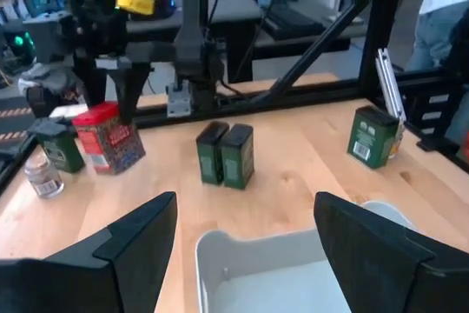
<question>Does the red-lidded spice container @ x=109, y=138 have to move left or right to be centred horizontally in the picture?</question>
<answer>right</answer>
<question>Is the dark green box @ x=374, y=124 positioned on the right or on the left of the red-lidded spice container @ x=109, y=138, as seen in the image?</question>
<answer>right</answer>
